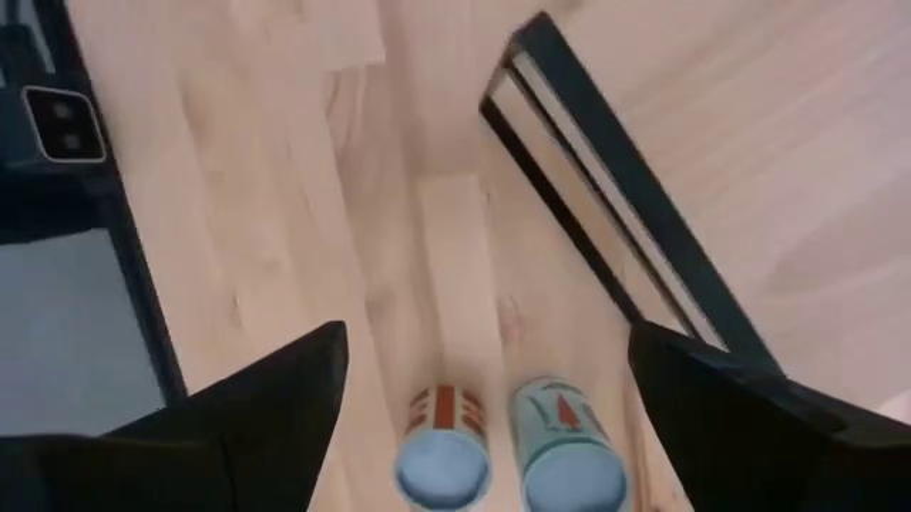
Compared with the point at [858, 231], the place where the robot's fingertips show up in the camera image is lower.
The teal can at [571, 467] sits 20.4 cm from the gripper's fingertips.
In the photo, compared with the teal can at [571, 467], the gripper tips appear higher.
